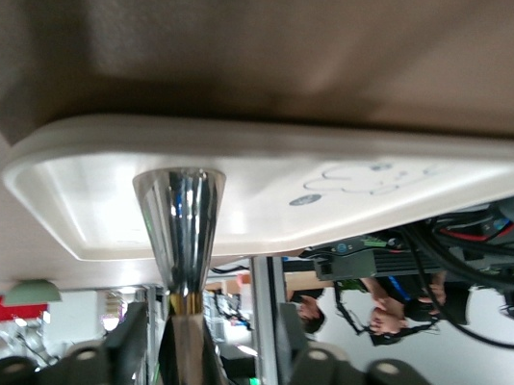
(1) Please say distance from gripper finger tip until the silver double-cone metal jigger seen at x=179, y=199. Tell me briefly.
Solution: 64 mm away.
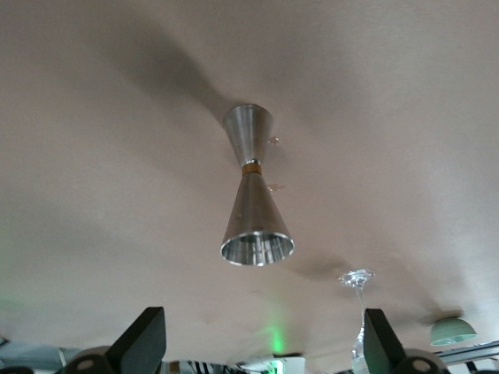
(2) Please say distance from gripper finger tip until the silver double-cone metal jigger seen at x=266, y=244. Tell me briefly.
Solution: 73 mm away.
